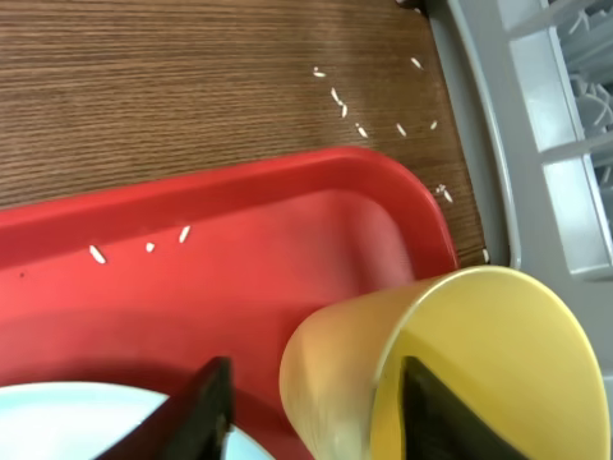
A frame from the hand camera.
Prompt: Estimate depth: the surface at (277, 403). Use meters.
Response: The camera is 0.161 m from the surface at (277, 403).

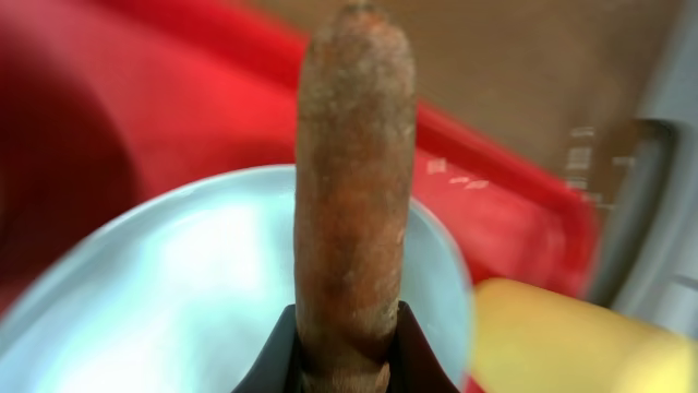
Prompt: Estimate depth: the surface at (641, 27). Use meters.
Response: The camera is 0.233 m from the surface at (641, 27).

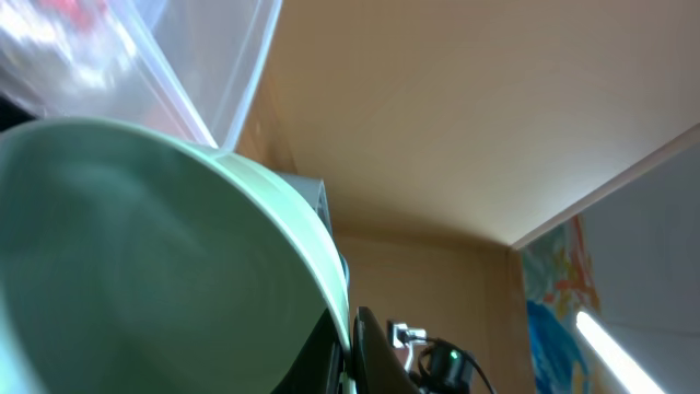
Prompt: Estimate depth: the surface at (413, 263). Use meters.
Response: The camera is 1.203 m from the surface at (413, 263).

